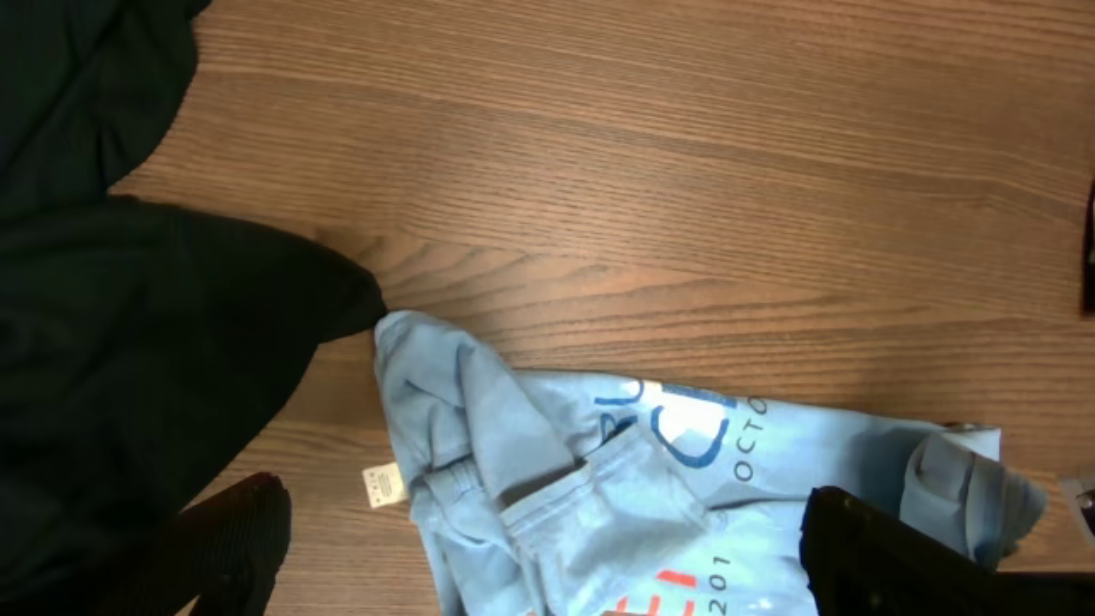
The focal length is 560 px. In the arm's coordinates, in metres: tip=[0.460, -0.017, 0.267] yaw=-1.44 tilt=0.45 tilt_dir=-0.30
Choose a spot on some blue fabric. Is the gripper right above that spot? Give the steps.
Blue fabric: pixel (609, 488)
Going straight down, the gripper lands at: (468, 345)
Error right in the image ≈ 0.090 m
Error up in the image ≈ -0.093 m
Image right, in the arm's axes = (cos(yaw), sin(yaw)) = (cos(-1.44), sin(-1.44)) = (0.130, -0.991)
Image up, in the arm's axes = (-sin(yaw), cos(yaw)) = (0.991, 0.130)
Move = error right * image right + error up * image up = 0.090 * (0.130, -0.991) + (-0.093) * (0.991, 0.130) = (-0.080, -0.101) m
New position = tip + move = (0.460, -0.017) + (-0.080, -0.101) = (0.380, -0.118) m
Length of the move = sqrt((-0.080)^2 + (-0.101)^2) = 0.129 m
Lined up (within 0.02 m)? 0.129 >= 0.02, so no
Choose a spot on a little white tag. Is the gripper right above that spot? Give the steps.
Little white tag: pixel (385, 488)
Going straight down, the gripper lands at: (468, 345)
Error right in the image ≈ -0.051 m
Error up in the image ≈ -0.098 m
Image right, in the arm's axes = (cos(yaw), sin(yaw)) = (cos(-1.44), sin(-1.44)) = (0.130, -0.991)
Image up, in the arm's axes = (-sin(yaw), cos(yaw)) = (0.991, 0.130)
Move = error right * image right + error up * image up = -0.051 * (0.130, -0.991) + (-0.098) * (0.991, 0.130) = (-0.104, 0.038) m
New position = tip + move = (0.460, -0.017) + (-0.104, 0.038) = (0.356, 0.021) m
Length of the move = sqrt((-0.104)^2 + 0.038^2) = 0.111 m
Lined up (within 0.02 m)? 0.111 >= 0.02, so no
